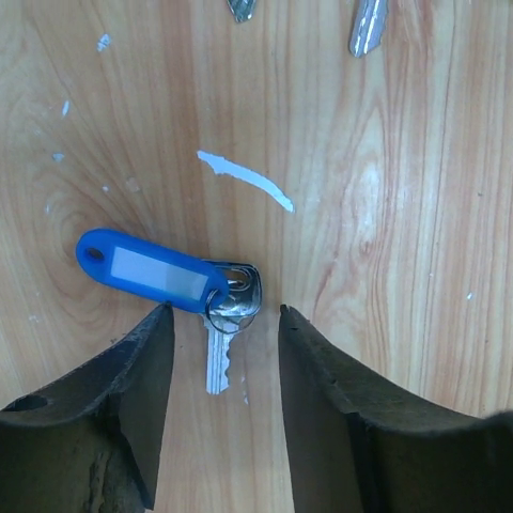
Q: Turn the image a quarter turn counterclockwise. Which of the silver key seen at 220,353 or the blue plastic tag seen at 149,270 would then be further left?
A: the blue plastic tag
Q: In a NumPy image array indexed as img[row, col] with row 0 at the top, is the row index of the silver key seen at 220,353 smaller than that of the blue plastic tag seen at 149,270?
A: no
